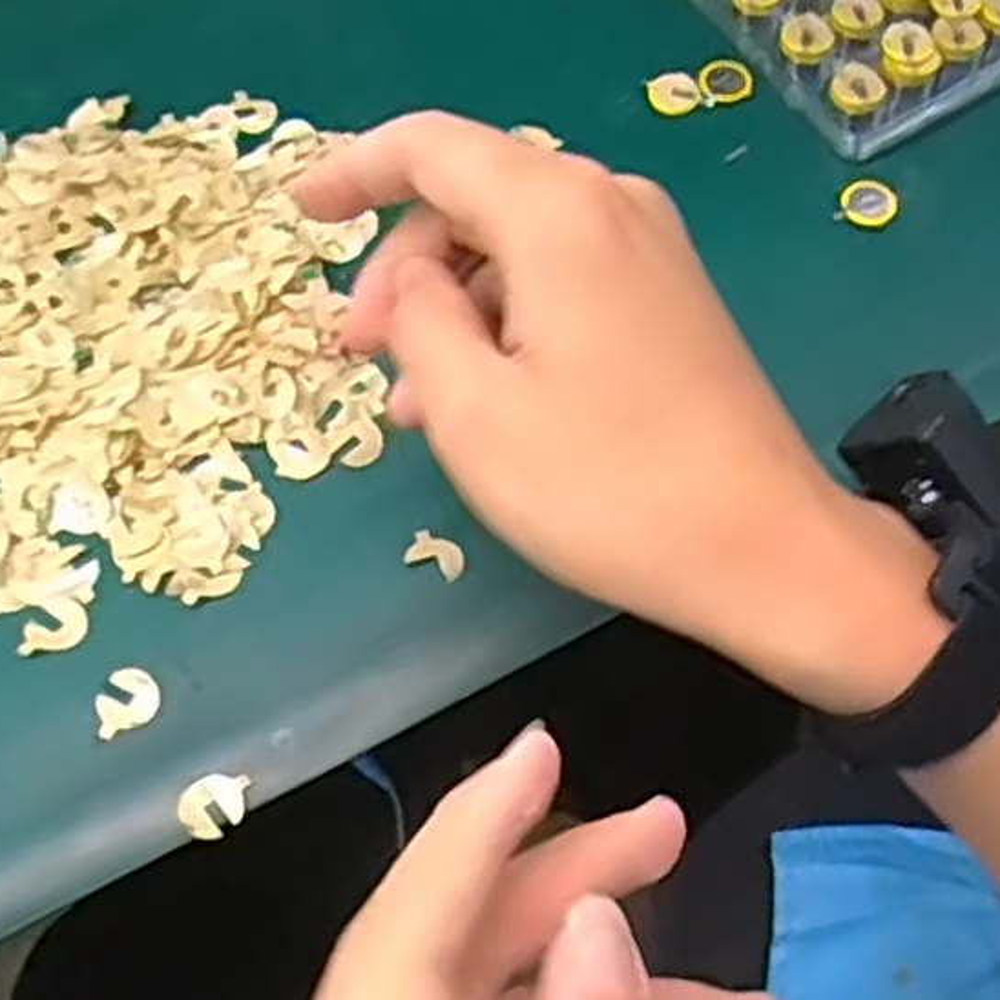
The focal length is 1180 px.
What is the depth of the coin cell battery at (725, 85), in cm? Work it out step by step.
Edge pixels: (696, 80), (754, 80)
Actual span ≈ 2.3 cm
Apparent span = 754 - 696 = 58 px
Depth = focal length · actual span / apparent span = 1180 · 2.3 / 58 = 46.8 cm
